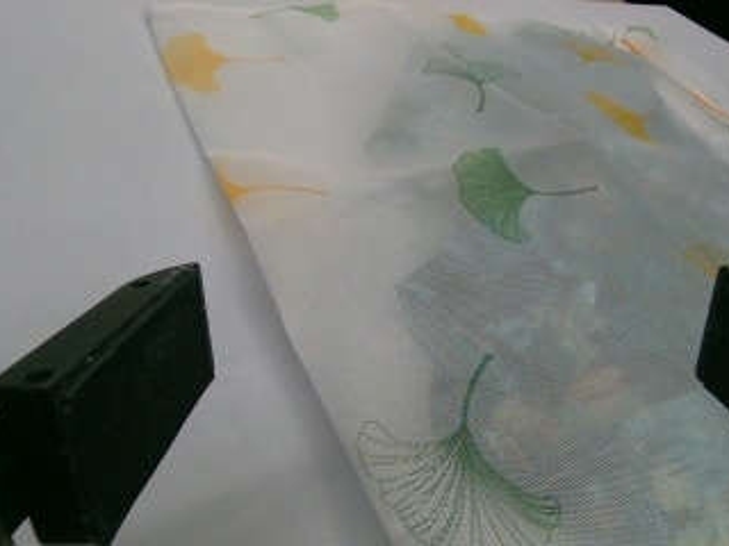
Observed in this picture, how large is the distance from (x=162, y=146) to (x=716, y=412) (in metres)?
0.24

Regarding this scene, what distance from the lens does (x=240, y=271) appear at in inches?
7.14

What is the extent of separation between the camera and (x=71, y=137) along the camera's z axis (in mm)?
213

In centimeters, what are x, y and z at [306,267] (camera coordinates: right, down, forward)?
(-2.0, -0.2, 18.0)

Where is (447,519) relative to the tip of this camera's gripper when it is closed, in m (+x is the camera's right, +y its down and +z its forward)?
(0.003, 0.058, 0.017)

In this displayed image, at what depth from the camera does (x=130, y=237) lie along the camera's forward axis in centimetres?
18.3

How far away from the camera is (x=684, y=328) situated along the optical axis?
0.18 metres

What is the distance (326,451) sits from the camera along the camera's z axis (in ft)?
0.47

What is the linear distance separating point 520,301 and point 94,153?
0.18 m

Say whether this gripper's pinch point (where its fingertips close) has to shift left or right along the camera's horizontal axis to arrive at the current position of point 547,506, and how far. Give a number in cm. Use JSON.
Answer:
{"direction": "right", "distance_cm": 3.2}

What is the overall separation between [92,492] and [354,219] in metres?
0.14

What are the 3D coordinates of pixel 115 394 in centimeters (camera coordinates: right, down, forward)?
(-3.5, 1.7, 7.2)

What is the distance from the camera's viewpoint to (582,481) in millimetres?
139

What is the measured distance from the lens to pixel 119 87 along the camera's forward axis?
0.24 metres

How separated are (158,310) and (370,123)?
0.18m

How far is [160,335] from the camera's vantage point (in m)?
0.08

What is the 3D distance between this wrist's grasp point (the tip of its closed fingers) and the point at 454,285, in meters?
0.07

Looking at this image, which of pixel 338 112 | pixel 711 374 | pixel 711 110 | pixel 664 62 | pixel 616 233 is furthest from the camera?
pixel 664 62

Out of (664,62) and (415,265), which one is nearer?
(415,265)

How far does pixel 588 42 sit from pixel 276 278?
0.38 m

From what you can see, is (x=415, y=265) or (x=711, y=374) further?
(x=415, y=265)

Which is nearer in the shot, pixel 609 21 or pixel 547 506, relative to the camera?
pixel 547 506

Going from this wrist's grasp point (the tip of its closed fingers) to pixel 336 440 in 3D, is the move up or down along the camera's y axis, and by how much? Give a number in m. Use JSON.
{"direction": "down", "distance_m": 0.041}

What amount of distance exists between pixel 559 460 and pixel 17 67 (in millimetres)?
280

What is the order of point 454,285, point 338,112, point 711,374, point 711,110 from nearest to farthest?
1. point 711,374
2. point 454,285
3. point 338,112
4. point 711,110

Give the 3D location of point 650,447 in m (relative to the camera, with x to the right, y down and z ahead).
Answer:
(0.090, 0.055, 0.148)

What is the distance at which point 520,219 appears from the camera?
20.0 centimetres
